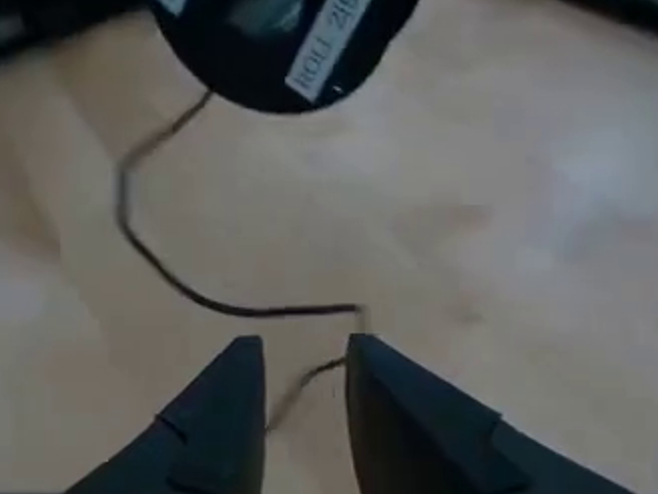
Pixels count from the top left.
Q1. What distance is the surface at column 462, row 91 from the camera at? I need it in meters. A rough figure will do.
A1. Roughly 0.37 meters.

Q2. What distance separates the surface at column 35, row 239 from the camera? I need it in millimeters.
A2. Roughly 313 millimeters.

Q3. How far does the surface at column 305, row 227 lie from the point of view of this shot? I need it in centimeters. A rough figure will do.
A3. Roughly 30 centimeters.

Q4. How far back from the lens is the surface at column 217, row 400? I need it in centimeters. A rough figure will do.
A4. Roughly 8 centimeters.

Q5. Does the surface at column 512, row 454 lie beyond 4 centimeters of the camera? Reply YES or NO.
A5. YES.

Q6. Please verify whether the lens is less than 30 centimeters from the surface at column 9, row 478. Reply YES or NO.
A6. YES.

